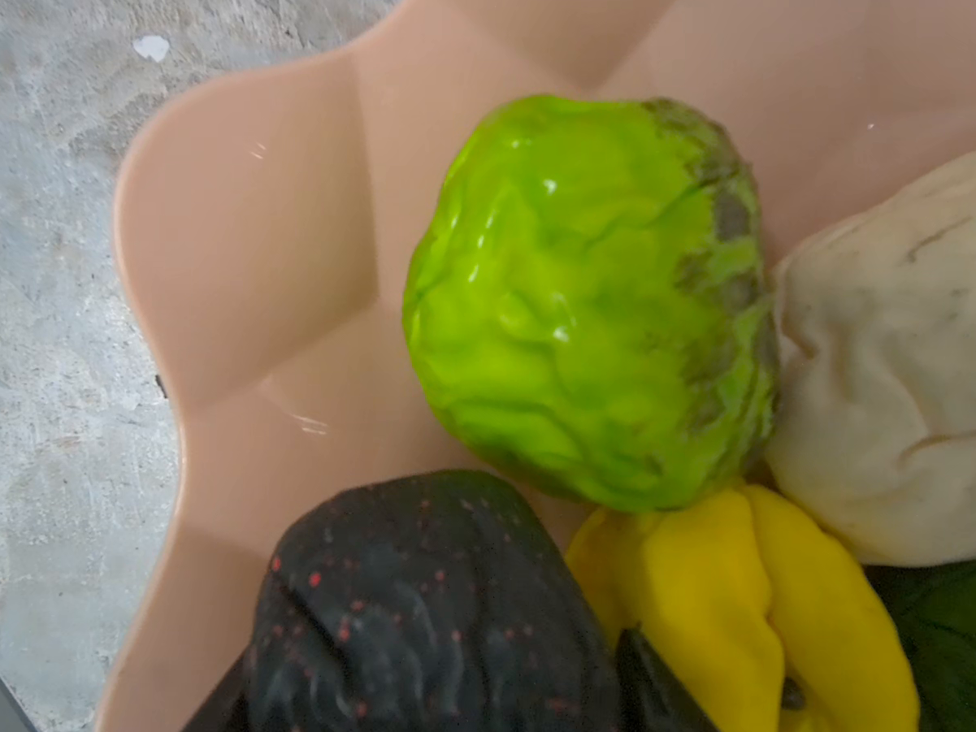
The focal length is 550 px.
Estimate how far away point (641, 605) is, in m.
0.095
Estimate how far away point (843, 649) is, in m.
0.096
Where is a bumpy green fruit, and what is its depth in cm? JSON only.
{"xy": [587, 324], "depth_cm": 8.1}
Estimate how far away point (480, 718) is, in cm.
6.4
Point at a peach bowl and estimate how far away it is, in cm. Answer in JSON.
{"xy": [875, 13], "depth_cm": 11.8}
